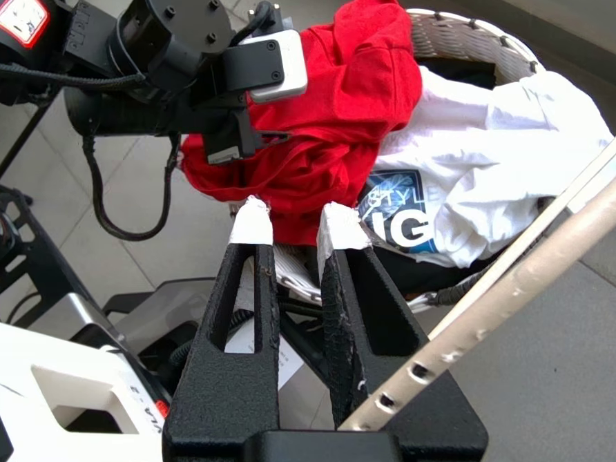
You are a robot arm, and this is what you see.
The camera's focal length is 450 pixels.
(1) So how far away from us is the point at (66, 284) in this picture in metres? Roughly is fine.
Solution: Its depth is about 0.65 meters.
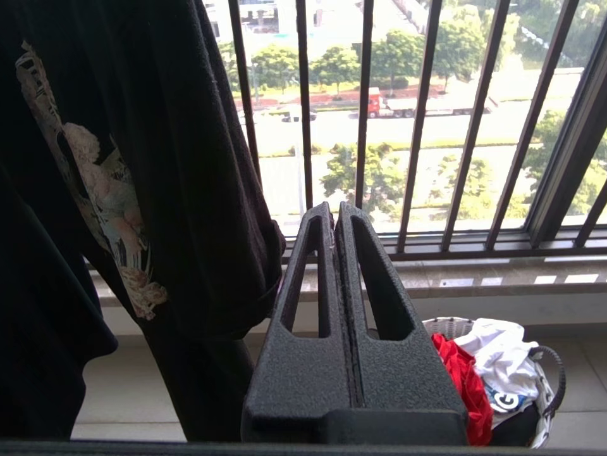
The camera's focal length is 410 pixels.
(2) So how far away from us is the white garment at pixel (497, 356) in this picture in metres? Roughly is fine.
Solution: Its depth is about 0.89 meters.
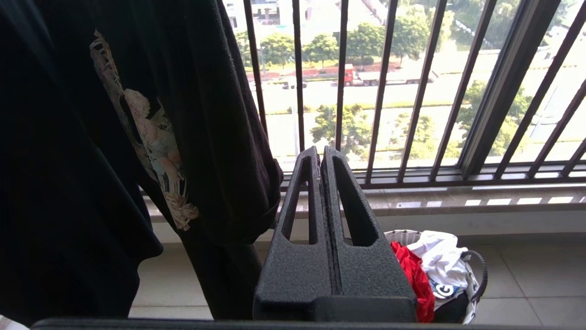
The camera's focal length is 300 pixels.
(3) So how far away from us is the point at (431, 112) in this picture in metres? Roughly is fine.
Solution: Its depth is about 1.00 meters.
